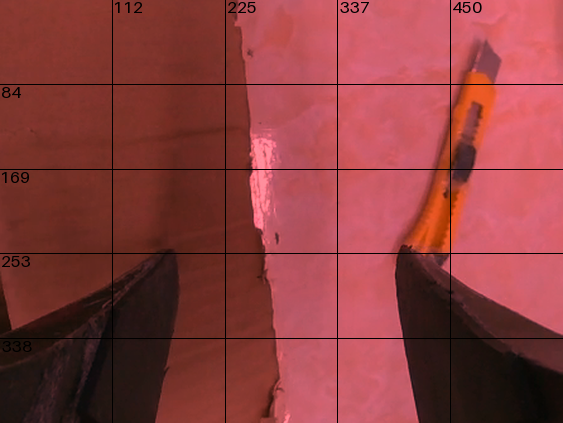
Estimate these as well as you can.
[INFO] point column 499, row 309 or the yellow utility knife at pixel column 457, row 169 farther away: the yellow utility knife at pixel column 457, row 169
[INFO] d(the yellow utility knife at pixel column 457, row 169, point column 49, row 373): 0.265 m
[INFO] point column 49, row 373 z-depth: 0.074 m
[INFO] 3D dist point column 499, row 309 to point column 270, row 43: 0.200 m
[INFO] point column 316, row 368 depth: 0.296 m
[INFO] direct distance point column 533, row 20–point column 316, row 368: 0.259 m
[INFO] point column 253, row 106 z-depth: 0.259 m
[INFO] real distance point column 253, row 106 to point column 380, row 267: 0.123 m
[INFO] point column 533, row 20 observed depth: 0.308 m
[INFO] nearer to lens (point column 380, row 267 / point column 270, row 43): point column 270, row 43
